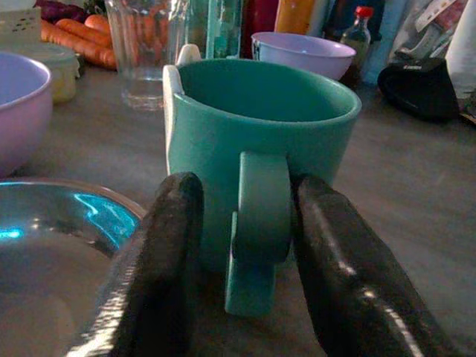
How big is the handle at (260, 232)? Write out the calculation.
Physical span ≈ 5.2 cm
Edges: (252, 315), (268, 155)
Apparent span = √((268 - 252)² + (315 - 155)²) = 161 px
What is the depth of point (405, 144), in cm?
32.6
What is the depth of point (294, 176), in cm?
10.9
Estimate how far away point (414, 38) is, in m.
0.44
